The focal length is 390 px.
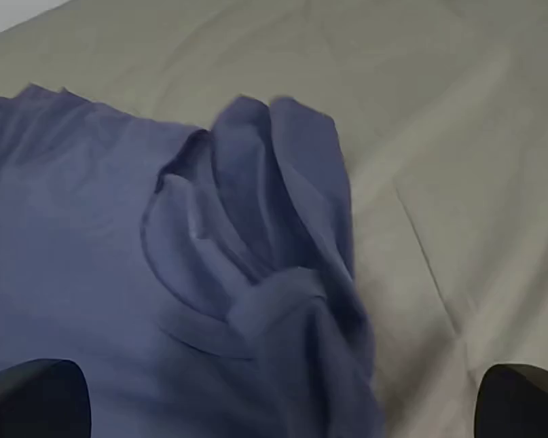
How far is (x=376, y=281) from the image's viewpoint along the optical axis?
0.214m

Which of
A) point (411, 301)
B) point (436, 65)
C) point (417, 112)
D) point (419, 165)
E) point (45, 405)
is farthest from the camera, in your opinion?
point (436, 65)

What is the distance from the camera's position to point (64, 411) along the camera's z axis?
86 millimetres

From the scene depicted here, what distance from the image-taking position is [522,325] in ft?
0.589

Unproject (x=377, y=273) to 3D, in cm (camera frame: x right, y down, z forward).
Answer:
(6.0, 3.2, 21.8)

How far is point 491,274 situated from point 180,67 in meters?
0.372

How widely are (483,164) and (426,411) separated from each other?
0.180 metres

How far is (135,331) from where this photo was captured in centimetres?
20.4

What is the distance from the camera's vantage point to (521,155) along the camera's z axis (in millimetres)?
253

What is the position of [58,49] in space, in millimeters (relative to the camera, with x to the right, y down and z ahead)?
(-368, -276, 543)

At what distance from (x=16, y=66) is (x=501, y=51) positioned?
73.4 centimetres

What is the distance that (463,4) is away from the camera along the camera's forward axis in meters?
0.411

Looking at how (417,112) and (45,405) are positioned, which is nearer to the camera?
(45,405)

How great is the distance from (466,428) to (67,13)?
973 mm

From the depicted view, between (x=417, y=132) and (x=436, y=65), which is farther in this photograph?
(x=436, y=65)

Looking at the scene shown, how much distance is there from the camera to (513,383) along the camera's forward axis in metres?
0.082

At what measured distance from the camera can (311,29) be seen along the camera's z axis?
0.418 meters

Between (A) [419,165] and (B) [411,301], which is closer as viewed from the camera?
(B) [411,301]

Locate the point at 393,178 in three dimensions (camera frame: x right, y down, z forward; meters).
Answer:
(0.084, -0.028, 0.260)

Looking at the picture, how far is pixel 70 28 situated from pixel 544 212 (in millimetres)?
795

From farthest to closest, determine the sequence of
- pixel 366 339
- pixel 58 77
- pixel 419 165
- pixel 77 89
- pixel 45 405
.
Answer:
pixel 58 77
pixel 77 89
pixel 419 165
pixel 366 339
pixel 45 405

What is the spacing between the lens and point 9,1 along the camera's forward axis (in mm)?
845

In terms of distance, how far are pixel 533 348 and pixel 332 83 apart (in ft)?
0.903
